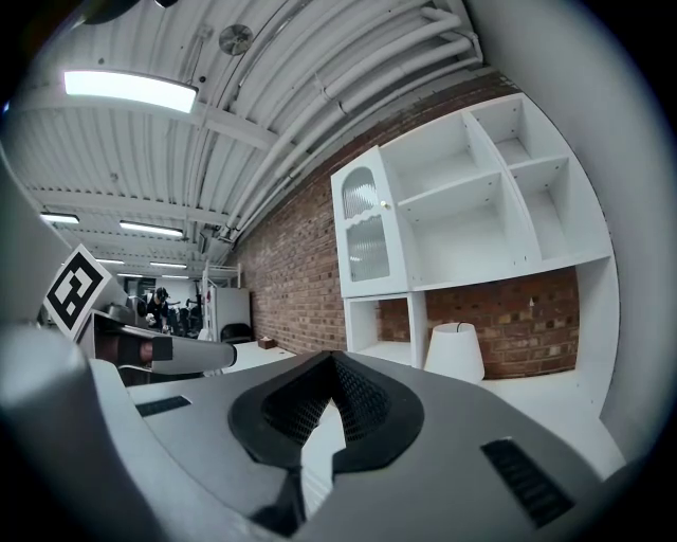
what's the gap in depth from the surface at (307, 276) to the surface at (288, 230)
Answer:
29.6cm
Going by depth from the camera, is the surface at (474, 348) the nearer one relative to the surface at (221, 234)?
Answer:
yes
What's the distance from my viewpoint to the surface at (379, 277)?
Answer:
58.0cm
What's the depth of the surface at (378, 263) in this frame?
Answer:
58.8cm
